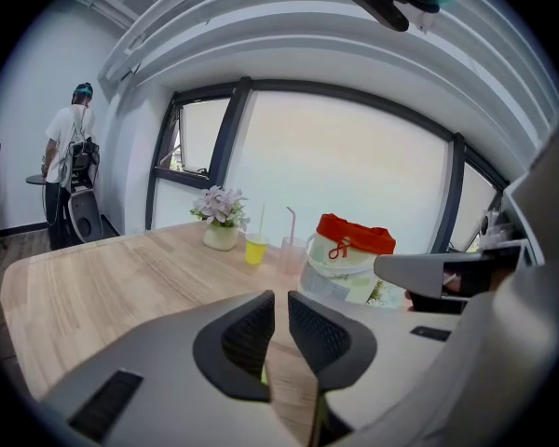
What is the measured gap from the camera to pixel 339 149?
786 mm

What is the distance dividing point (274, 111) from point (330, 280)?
1.097m

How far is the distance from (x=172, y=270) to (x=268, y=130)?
98.6 centimetres

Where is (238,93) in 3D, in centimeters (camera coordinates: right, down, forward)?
(-29.7, -95.3, 77.5)

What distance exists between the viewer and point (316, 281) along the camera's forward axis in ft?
0.902

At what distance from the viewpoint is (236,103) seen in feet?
2.603

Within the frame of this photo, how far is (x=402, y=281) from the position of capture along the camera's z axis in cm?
8.6

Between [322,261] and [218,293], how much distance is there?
8.52 inches

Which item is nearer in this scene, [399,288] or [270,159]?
[399,288]

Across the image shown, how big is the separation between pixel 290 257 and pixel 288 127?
87.9 cm

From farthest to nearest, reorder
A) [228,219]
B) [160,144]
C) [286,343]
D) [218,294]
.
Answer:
1. [160,144]
2. [228,219]
3. [218,294]
4. [286,343]

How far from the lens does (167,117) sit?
0.970 m

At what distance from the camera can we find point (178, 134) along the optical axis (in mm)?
1142

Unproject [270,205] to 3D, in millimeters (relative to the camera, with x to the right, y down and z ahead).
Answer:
(-60, -123, 940)

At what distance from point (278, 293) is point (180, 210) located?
1.236 m

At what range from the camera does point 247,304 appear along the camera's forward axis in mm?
84

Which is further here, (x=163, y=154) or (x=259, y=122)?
(x=163, y=154)

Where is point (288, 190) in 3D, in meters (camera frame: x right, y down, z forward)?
(0.058, -0.217, 0.898)

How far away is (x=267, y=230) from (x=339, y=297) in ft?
2.487

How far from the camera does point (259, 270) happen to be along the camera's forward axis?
37.8cm

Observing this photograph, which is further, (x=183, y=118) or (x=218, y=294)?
(x=183, y=118)

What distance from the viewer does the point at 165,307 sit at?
173 millimetres

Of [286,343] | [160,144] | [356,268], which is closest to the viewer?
[286,343]
